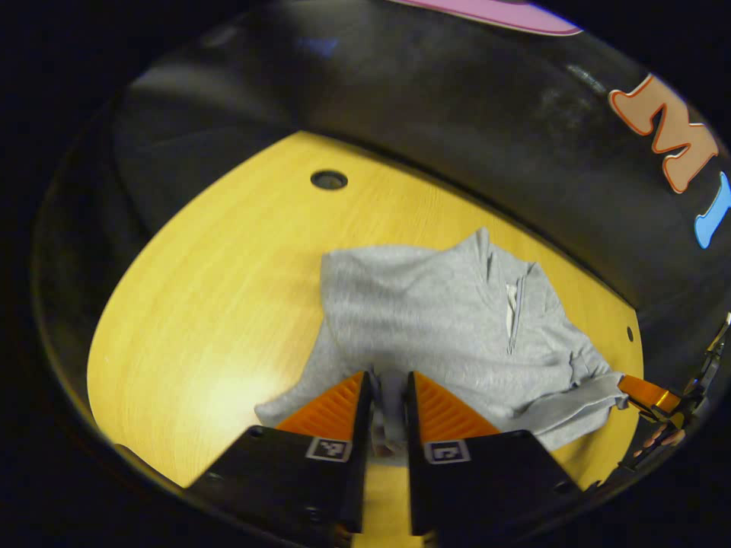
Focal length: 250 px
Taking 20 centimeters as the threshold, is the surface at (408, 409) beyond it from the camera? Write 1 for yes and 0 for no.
0

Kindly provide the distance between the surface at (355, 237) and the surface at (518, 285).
23.3 centimeters

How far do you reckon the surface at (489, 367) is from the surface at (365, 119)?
38.7 centimeters

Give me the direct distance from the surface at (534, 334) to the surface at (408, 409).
24.3 centimeters

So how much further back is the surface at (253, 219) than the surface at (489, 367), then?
5.7 centimeters

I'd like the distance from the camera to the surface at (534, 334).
24.4 centimeters

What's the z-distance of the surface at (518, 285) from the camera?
28.9 centimeters

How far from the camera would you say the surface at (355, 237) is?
28.3 centimeters

